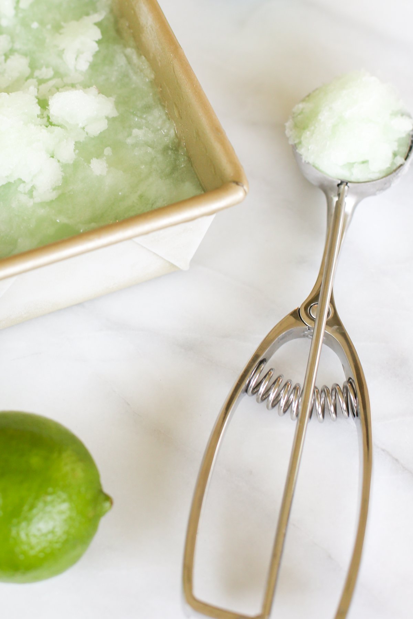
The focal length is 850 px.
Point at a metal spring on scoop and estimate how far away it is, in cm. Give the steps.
Pixel: (293, 394)
Edge pixels: (246, 383), (357, 405)
Size in pixels = sqrt((357 - 246)**2 + (405 - 383)**2) = 113 px
Real size ~ 3.5 cm
Depth = focal length * real size / size in pixels = 850 * 3.5 / 113 = 26.3 cm
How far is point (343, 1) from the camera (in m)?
0.328
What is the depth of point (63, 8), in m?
0.295
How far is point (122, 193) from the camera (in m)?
0.267
